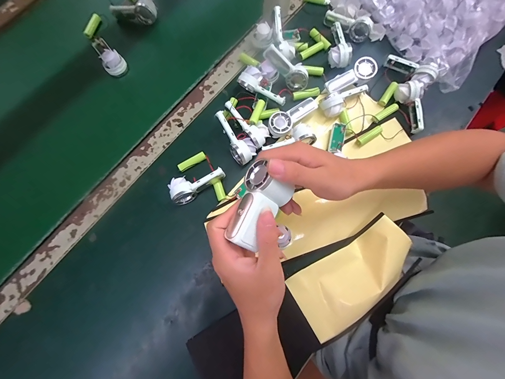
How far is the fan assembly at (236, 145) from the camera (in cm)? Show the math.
Opposite edges: (214, 115), (252, 159)
Actual size ≈ 9.8 cm
Size in pixels = √((252 − 214)² + (159 − 115)²) = 58 px
Focal length ≈ 240 px
Depth = focal length × actual size / size in pixels = 240 × 9.8 / 58 = 40.6 cm
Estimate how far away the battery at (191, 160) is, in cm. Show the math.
Opposite edges: (178, 169), (205, 154)
Actual size ≈ 5.4 cm
Size in pixels = √((205 − 178)² + (169 − 154)²) = 31 px
Depth = focal length × actual size / size in pixels = 240 × 5.4 / 31 = 41.8 cm
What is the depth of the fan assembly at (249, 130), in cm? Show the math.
Opposite edges: (227, 101), (263, 145)
Actual size ≈ 10.0 cm
Size in pixels = √((263 − 227)² + (145 − 101)²) = 57 px
Depth = focal length × actual size / size in pixels = 240 × 10.0 / 57 = 42.1 cm
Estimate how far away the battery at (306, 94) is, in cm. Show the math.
Opposite edges: (292, 97), (320, 90)
Actual size ≈ 5.2 cm
Size in pixels = √((320 − 292)² + (97 − 90)²) = 29 px
Depth = focal length × actual size / size in pixels = 240 × 5.2 / 29 = 43.0 cm
